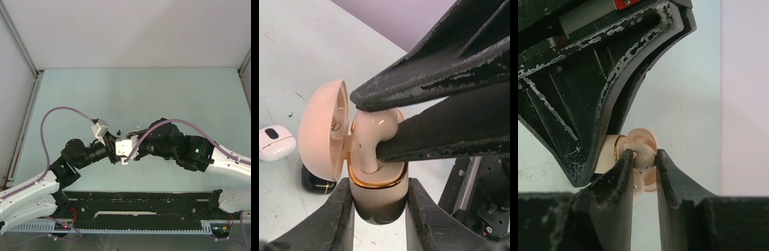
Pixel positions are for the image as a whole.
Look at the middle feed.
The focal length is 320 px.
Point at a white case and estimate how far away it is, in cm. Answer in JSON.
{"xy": [271, 143], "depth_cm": 38.8}
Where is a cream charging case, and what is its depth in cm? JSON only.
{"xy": [377, 203], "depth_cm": 11.3}
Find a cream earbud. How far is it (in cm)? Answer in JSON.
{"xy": [374, 139], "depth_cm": 10.8}
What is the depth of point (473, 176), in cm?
53.5
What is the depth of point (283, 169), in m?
0.399
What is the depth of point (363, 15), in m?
0.768
